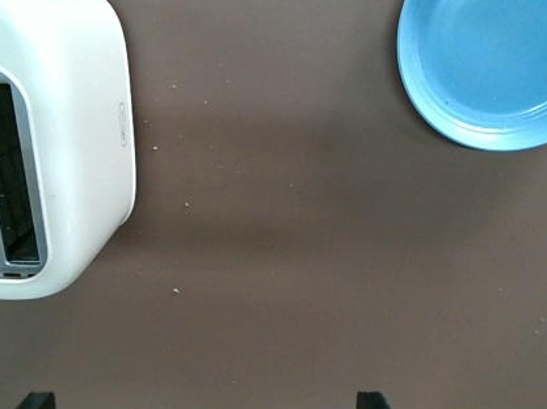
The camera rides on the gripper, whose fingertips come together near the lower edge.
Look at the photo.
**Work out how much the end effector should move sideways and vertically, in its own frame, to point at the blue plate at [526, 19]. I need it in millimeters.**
Right: 251mm, then up: 200mm.

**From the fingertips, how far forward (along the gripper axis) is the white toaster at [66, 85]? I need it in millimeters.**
178mm.

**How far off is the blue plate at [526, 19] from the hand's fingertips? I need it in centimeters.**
42.5cm.

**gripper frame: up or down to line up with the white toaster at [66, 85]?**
Up.

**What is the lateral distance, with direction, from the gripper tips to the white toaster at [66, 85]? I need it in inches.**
Left: 4.1in.

